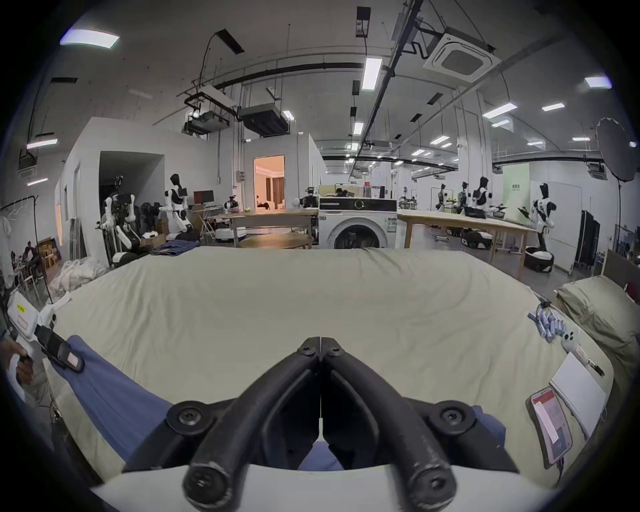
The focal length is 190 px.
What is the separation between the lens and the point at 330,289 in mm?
554

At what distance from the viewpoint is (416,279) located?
23.26 inches

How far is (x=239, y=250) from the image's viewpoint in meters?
1.012

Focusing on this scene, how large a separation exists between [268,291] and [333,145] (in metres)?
8.754

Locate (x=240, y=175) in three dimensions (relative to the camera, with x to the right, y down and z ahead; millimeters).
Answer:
(-2713, -2761, 5788)

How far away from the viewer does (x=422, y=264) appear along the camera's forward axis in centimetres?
73.4

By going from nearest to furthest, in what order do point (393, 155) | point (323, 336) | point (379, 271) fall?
point (323, 336) → point (379, 271) → point (393, 155)

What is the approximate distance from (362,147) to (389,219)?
7490mm

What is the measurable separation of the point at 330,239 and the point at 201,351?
1212 millimetres

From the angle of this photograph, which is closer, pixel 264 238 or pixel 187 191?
pixel 264 238

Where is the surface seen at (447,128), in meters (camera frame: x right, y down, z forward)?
(5.125, -5.153, 5.334)

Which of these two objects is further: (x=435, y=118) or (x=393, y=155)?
(x=393, y=155)

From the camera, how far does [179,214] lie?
3.063m

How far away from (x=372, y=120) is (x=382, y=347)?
7141 millimetres

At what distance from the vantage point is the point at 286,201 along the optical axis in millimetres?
6223

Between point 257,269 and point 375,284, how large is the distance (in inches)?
17.70

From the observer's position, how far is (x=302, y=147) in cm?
568.8

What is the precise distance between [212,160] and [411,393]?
7.074 meters

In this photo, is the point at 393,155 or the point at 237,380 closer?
the point at 237,380

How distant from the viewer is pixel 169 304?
429mm

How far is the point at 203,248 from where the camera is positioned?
1064mm

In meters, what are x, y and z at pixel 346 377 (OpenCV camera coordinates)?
(0.012, 0.054, 0.073)

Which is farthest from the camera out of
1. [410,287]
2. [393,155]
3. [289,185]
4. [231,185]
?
[393,155]
